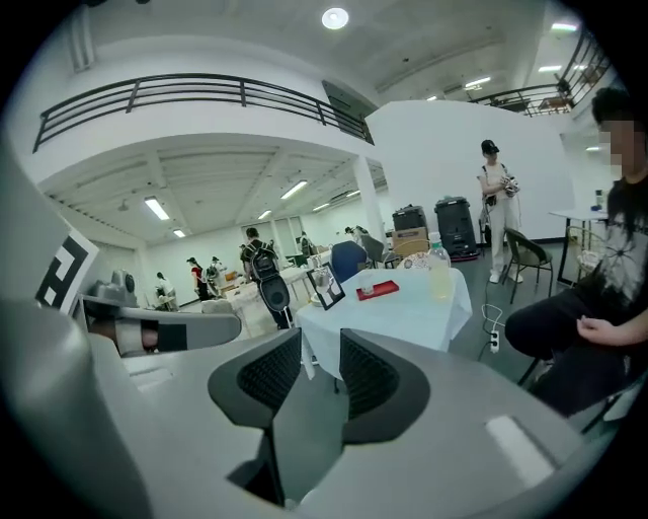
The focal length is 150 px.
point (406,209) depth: 254 centimeters
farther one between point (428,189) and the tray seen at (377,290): Point (428,189)
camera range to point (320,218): 586 centimeters
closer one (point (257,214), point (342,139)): Point (342,139)
